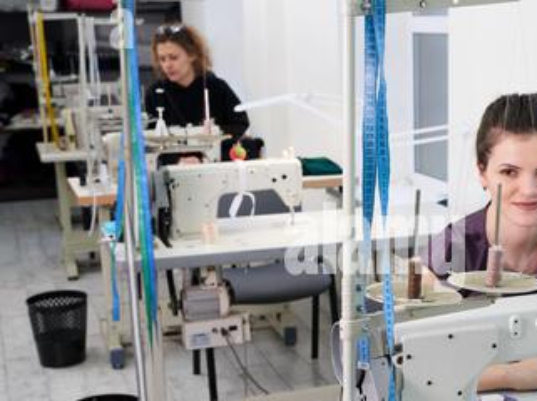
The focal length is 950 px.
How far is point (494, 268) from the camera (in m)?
1.731
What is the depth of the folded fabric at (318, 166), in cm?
483.2
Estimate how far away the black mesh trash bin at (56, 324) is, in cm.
422.3
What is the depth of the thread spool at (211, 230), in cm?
329.1
